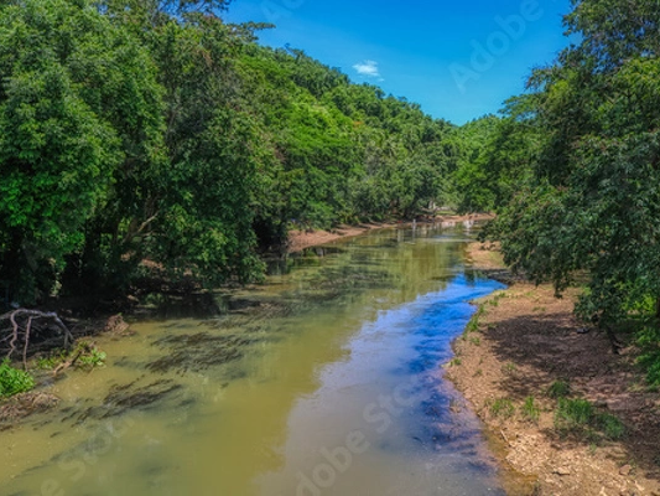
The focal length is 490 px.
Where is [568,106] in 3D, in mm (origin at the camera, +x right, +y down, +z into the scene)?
(7142, -4242, 15004)

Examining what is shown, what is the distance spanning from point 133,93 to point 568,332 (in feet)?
54.7

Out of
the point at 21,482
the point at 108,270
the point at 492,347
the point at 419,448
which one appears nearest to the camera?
the point at 21,482

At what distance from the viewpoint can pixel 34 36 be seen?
43.9 ft

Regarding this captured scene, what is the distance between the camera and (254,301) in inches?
968

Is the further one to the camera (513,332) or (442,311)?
(442,311)

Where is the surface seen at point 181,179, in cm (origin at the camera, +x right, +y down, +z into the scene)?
(-591, -273, 1948)

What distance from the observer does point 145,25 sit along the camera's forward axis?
20378mm

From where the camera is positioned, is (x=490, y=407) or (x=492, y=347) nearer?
(x=490, y=407)

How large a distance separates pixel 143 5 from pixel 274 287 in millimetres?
15388

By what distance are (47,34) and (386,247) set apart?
131ft

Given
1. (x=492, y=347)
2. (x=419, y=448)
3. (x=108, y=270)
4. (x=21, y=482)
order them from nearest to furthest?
1. (x=21, y=482)
2. (x=419, y=448)
3. (x=492, y=347)
4. (x=108, y=270)

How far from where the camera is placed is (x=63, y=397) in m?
12.6

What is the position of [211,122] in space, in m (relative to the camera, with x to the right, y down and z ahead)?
(-4.93, -5.21, 20.35)

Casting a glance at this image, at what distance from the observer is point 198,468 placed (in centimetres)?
977

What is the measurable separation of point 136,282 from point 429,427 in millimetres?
16920

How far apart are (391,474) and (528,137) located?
26496 mm

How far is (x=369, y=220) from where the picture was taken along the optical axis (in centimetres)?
7602

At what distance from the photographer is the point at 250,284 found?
28845mm

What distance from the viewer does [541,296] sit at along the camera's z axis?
2315cm

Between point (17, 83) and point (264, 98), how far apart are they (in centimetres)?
2260

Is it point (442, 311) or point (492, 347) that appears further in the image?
point (442, 311)

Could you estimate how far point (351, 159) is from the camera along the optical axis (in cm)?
5055
